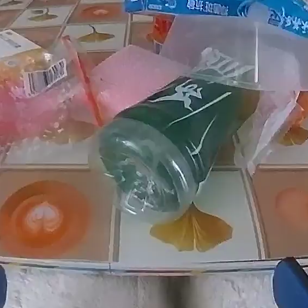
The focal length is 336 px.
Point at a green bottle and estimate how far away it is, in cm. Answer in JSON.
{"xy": [172, 145], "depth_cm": 18.0}
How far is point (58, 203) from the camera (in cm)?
23.0
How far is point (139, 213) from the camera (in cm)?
22.0
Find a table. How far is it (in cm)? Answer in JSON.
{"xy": [42, 244], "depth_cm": 20.8}
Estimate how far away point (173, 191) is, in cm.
19.2
